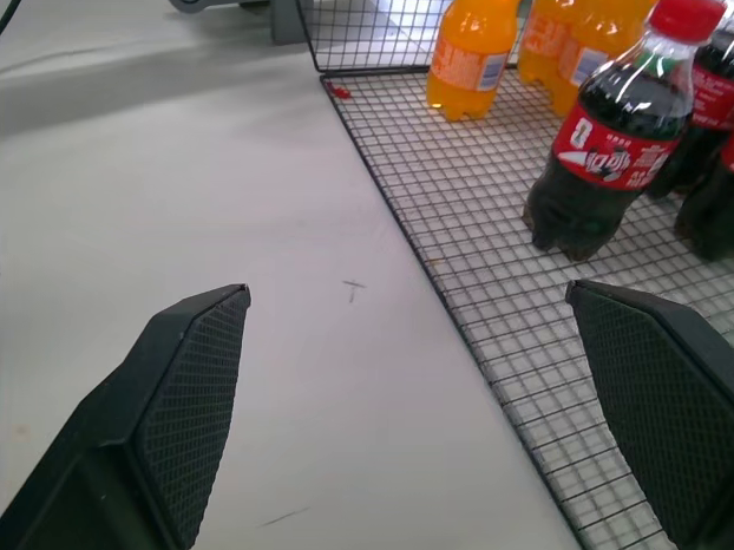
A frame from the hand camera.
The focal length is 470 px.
i need the depth for pixel column 500, row 329
Tell me briefly.
Answer:
27 centimetres from the camera.
How far is pixel column 177, row 505 from where the picture was taken? Answer in a sentence.
Answer:
It's roughly 6 centimetres from the lens.
Give me the range from the camera to pixel column 493, row 208. Answer in a sentence.
Answer:
Pixel column 493, row 208 sits about 35 centimetres away.
i need the depth for pixel column 294, row 536
Tell me briefly.
Answer:
Roughly 19 centimetres.
